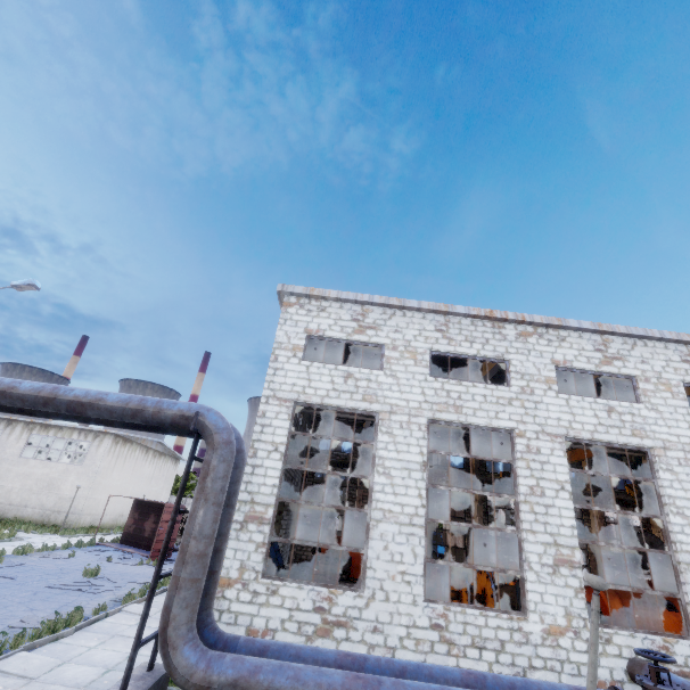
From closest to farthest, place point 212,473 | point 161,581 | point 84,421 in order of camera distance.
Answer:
point 212,473
point 84,421
point 161,581

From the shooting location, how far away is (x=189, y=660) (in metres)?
5.75

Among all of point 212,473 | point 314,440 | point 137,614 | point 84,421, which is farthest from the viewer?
point 314,440

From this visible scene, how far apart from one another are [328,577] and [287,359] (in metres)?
15.2

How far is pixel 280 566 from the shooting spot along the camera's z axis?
13.3 meters

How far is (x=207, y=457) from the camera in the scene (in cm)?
712

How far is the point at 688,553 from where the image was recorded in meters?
10.7

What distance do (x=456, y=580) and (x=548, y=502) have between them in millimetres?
5415

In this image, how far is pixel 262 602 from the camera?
384 inches

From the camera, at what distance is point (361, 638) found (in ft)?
31.2

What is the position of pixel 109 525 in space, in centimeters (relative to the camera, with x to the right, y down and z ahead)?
(-2179, 1679, 3340)

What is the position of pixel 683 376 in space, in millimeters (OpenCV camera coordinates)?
(12124, 1149, 13156)

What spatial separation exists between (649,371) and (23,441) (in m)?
43.7

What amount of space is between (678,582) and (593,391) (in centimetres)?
1081

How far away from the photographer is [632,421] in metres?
12.4

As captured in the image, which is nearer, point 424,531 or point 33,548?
point 424,531

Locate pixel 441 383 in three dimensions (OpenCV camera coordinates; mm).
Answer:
(3339, 1352, 12686)

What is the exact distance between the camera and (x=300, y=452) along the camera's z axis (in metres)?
24.0

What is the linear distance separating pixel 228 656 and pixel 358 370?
8373 millimetres

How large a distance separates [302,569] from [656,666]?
20115mm

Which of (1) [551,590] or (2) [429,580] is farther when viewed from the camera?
(2) [429,580]

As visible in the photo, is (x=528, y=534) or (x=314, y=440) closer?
(x=528, y=534)

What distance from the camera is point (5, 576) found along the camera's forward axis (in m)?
13.6
